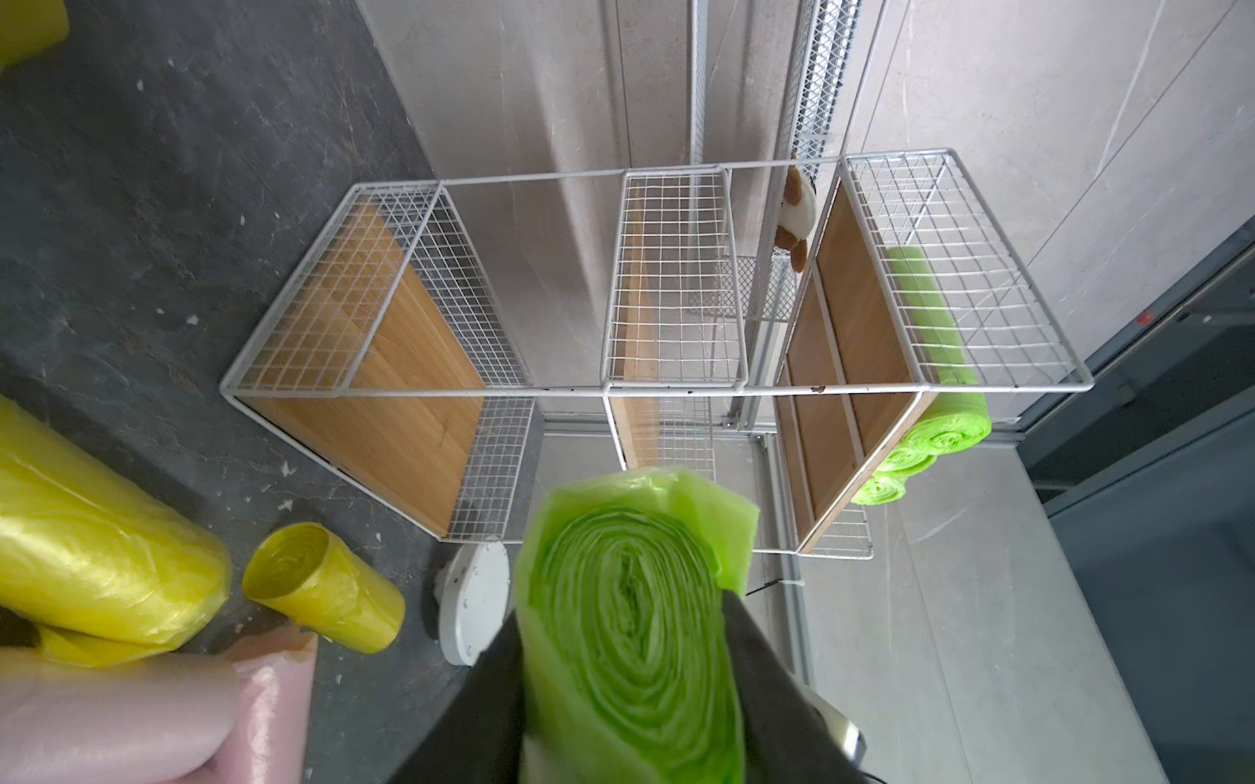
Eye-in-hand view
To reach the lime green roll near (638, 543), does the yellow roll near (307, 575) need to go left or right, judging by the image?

right

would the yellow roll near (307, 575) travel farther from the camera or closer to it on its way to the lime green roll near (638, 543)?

closer

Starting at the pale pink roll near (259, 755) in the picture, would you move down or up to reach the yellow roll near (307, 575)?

up

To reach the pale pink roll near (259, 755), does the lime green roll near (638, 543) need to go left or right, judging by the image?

left

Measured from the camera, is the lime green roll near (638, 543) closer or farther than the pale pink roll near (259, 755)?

closer

